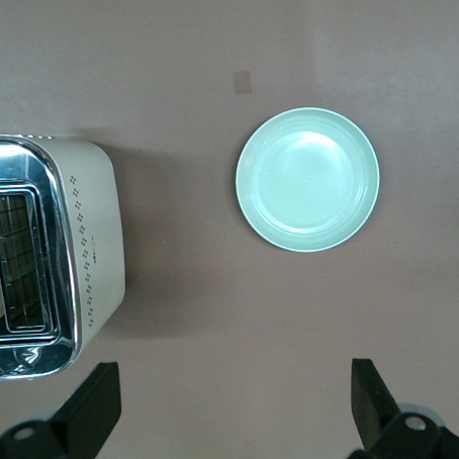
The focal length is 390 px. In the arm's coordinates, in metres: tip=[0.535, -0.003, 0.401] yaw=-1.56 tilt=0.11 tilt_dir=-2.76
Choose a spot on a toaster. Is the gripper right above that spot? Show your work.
Toaster: at (38, 195)
Going straight down, the gripper lands at: (244, 213)
Offset right in the picture ≈ -0.193 m
Offset up in the picture ≈ 0.050 m
Picture right, in the arm's axes = (cos(yaw), sin(yaw)) = (cos(-1.56), sin(-1.56)) = (0.011, -1.000)
Picture up, in the arm's axes = (-sin(yaw), cos(yaw)) = (1.000, 0.011)
Move = offset right × picture right + offset up × picture up = -0.193 × (0.011, -1.000) + 0.050 × (1.000, 0.011) = (0.048, 0.194) m
New position = tip + move = (0.535, -0.003) + (0.048, 0.194) = (0.583, 0.191) m
Distance to move = √(0.048² + 0.194²) = 0.200 m
Lined up (within 0.02 m)? 0.200 ≥ 0.02, so no
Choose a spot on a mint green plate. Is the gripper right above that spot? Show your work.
Mint green plate: at (307, 166)
Going straight down, the gripper lands at: (244, 213)
Offset right in the picture ≈ 0.091 m
Offset up in the picture ≈ 0.062 m
Picture right, in the arm's axes = (cos(yaw), sin(yaw)) = (cos(-1.56), sin(-1.56)) = (0.011, -1.000)
Picture up, in the arm's axes = (-sin(yaw), cos(yaw)) = (1.000, 0.011)
Move = offset right × picture right + offset up × picture up = 0.091 × (0.011, -1.000) + 0.062 × (1.000, 0.011) = (0.063, -0.090) m
New position = tip + move = (0.535, -0.003) + (0.063, -0.090) = (0.598, -0.093) m
Distance to move = √(0.063² + (-0.090)²) = 0.110 m
Lined up (within 0.02 m)? 0.110 ≥ 0.02, so no
